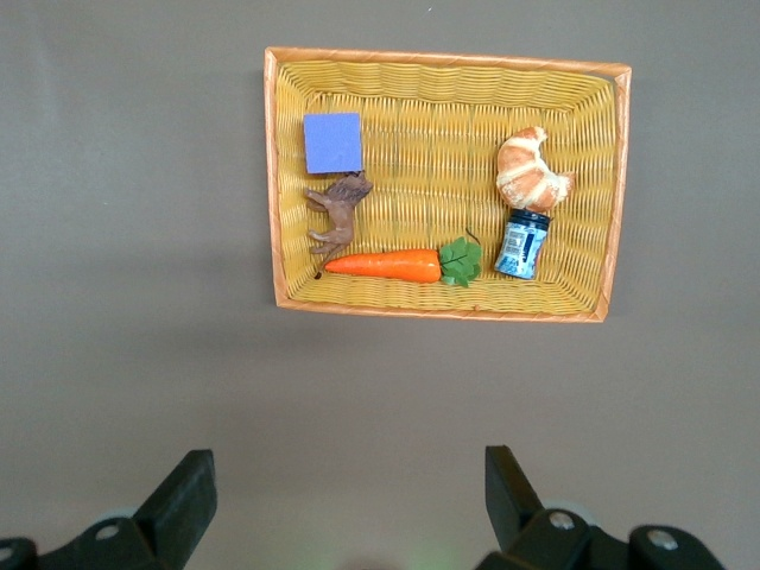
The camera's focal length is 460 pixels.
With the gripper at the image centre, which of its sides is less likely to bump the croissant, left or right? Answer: Left
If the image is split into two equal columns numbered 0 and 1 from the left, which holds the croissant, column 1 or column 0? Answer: Column 1
